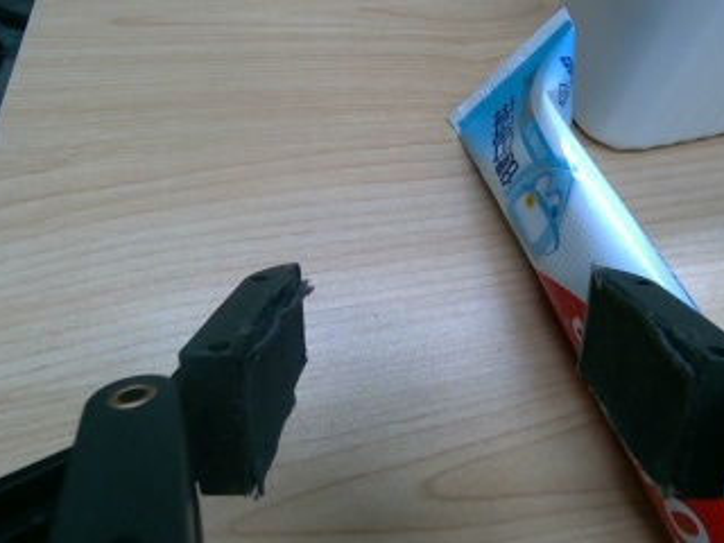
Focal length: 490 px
sensor-to-spot at <392, 376> distance (centimeters) ... 14.9
camera depth of the tube at <553, 216> (centimeters) ... 14.1
depth reading for the spot at <179, 315> (centimeters) ... 15.9
